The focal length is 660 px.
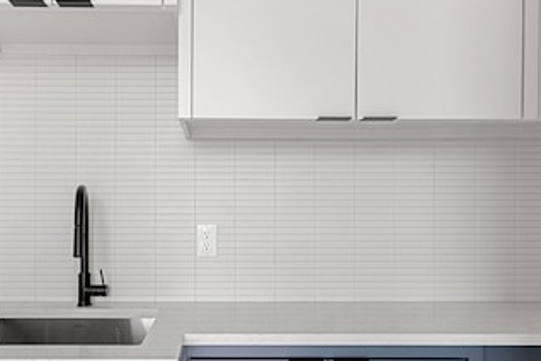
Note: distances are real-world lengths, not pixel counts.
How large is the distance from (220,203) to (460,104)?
814 mm

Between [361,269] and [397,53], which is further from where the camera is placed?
[361,269]

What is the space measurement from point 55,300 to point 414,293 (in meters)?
1.21

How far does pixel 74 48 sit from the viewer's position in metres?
2.19

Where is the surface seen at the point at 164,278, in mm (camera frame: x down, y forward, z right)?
(329, 2183, -357)

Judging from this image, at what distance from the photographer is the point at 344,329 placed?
167 cm

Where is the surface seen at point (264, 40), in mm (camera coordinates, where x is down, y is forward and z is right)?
(-386, 1858, -19)

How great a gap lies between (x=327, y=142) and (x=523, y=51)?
25.3 inches

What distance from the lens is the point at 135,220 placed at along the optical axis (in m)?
2.18

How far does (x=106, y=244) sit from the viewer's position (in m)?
2.17

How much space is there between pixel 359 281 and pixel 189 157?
706mm

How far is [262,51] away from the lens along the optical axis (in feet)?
6.09

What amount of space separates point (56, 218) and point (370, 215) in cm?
105

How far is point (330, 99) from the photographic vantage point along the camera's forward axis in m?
1.88

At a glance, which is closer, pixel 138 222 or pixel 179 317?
pixel 179 317

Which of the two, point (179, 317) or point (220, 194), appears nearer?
point (179, 317)

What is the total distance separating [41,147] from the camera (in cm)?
218

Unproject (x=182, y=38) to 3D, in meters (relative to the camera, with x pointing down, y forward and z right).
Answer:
(-0.39, 1.83, -0.24)

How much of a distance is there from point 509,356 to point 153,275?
112 centimetres

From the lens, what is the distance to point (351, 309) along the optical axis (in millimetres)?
2049

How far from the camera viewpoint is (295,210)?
222 centimetres
